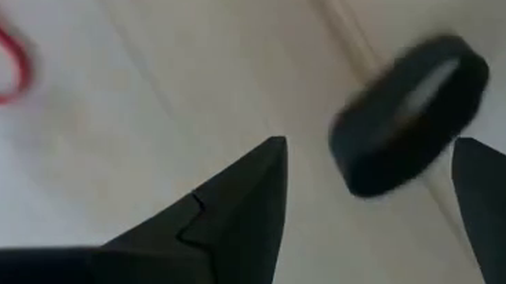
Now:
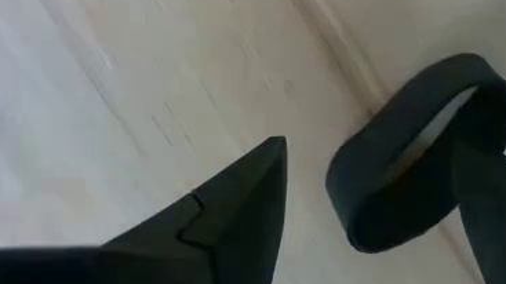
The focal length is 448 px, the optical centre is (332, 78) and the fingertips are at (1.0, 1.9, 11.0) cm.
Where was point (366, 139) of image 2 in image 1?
[362, 105]
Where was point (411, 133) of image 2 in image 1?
[400, 97]
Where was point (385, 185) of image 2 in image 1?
[378, 143]
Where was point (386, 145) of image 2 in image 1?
[380, 112]
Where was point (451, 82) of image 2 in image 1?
[435, 57]
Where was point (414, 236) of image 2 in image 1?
[403, 183]
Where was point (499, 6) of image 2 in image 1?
out of view
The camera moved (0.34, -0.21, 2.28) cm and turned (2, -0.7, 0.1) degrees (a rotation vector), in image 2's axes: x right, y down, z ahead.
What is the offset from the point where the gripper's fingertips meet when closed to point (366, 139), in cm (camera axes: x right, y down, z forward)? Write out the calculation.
Same point in image 1: (362, 105)
Lens distortion: small
Corrected for the turn = (362, 105) rotated by (-2, 0.7, -0.1) degrees = (368, 121)
Disparity in y = 121 - 139 = -18 px
Pixels from centre = 121 - 78 = 43 px
Depth = (focal length * move down - pixels from centre * move ahead) / disparity = (448 * (-0.21) - 43 * 2.28) / (-18) = (-94.08 - 98.04) / (-18) = -192.12 / (-18) = 10.7 cm
Right of the camera = (x - centre x) * depth / focal length = (366 - 332) * 10.7 / 448 = 0.8 cm
Down from the camera = (y - centre y) * depth / focal length = (139 - 78) * 10.7 / 448 = 1.5 cm
Offset = (right, down, depth) - fingertips = (0.8, 1.5, 10.7) - (1.0, 1.9, 11.0) = (-0.2, -0.4, -0.3) cm
If I closed now, would that point be between the fingertips? yes
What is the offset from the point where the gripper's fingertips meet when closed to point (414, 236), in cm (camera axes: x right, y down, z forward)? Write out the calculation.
Same point in image 1: (403, 183)
Lens distortion: small
Corrected for the turn = (403, 183) rotated by (-2, 0.7, -0.1) degrees = (409, 200)
Disparity in y = 200 - 236 = -36 px
Pixels from centre = 200 - 78 = 122 px
Depth = (focal length * move down - pixels from centre * move ahead) / disparity = (448 * (-0.21) - 122 * 2.28) / (-36) = (-94.08 - 278.16) / (-36) = -372.24 / (-36) = 10.3 cm
Right of the camera = (x - centre x) * depth / focal length = (414 - 332) * 10.3 / 448 = 1.9 cm
Down from the camera = (y - centre y) * depth / focal length = (236 - 78) * 10.3 / 448 = 3.6 cm
Offset = (right, down, depth) - fingertips = (1.9, 3.6, 10.3) - (1.0, 1.9, 11.0) = (0.9, 1.7, -0.7) cm
If I closed now, would that point be between the fingertips? maybe
